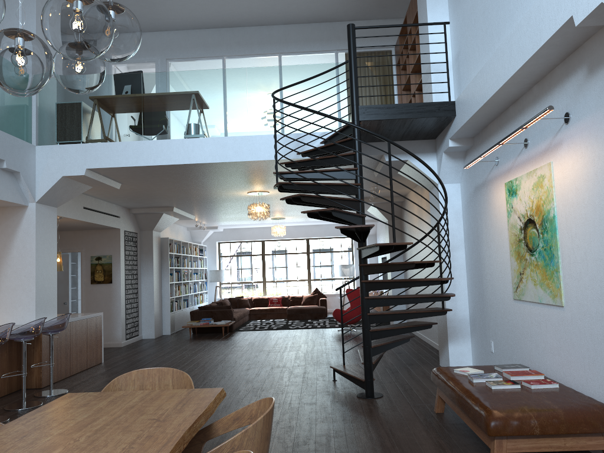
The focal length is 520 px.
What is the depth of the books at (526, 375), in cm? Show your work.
Endpoints: (502, 376), (544, 374)
Physical size ≈ 35.7 cm
Apparent size = √((544 - 502)² + (376 - 374)²) = 42 px
Depth = focal length · physical size / apparent size = 520 · 35.7 / 42 = 442.0 cm
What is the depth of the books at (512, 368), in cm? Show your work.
Endpoints: (494, 369), (528, 366)
Physical size ≈ 30.7 cm
Apparent size = √((528 - 494)² + (369 - 366)²) = 34 px
Depth = focal length · physical size / apparent size = 520 · 30.7 / 34 = 469.5 cm
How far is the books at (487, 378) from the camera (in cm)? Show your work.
Endpoints: (468, 379), (501, 376)
Physical size ≈ 28.4 cm
Apparent size = √((501 - 468)² + (379 - 376)²) = 33 px
Depth = focal length · physical size / apparent size = 520 · 28.4 / 33 = 447.5 cm
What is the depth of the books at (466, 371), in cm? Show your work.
Endpoints: (453, 371), (483, 371)
Physical size ≈ 27.2 cm
Apparent size = 483 - 453 = 30 px
Depth = focal length · physical size / apparent size = 520 · 27.2 / 30 = 471.5 cm
